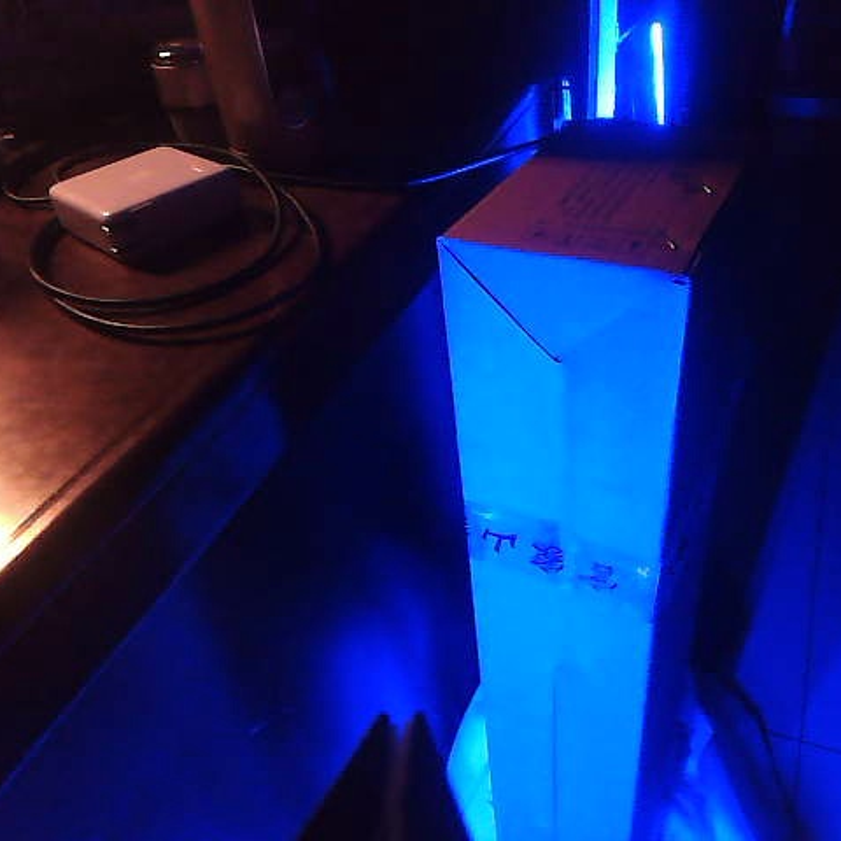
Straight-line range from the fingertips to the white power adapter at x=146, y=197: 40.4 centimeters.
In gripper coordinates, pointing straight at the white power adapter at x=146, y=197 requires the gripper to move down.
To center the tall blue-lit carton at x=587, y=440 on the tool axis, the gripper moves 5.8 centimeters right and 12.8 centimeters down.
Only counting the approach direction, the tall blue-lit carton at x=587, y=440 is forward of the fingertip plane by 26.0 centimeters.
